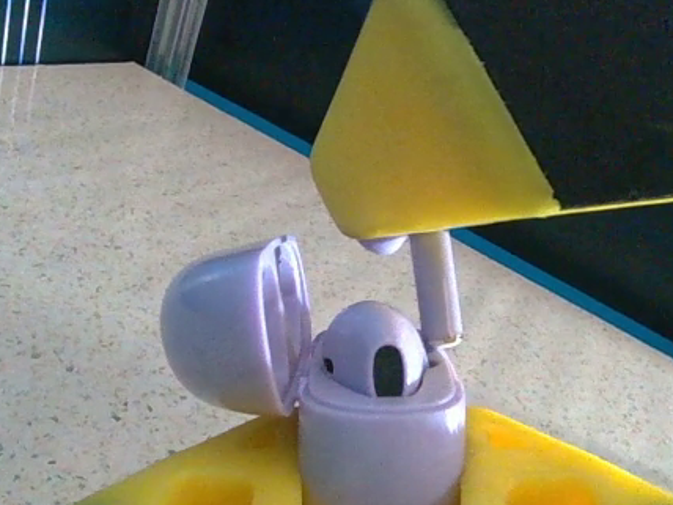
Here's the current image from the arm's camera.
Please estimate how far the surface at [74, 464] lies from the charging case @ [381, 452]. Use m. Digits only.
0.237

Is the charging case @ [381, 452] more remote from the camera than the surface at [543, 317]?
No.

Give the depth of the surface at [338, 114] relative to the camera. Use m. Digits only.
0.086

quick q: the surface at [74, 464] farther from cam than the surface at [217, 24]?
No.

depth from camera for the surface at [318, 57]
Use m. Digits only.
0.685

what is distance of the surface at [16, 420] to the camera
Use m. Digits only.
0.271

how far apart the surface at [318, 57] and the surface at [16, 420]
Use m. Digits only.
0.519

